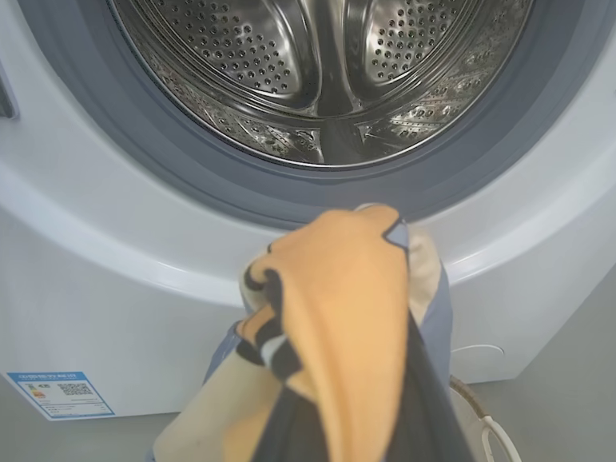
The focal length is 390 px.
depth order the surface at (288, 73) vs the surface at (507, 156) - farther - the surface at (288, 73)
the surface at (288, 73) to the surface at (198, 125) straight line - 31.5 centimetres
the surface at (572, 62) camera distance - 22.6 centimetres
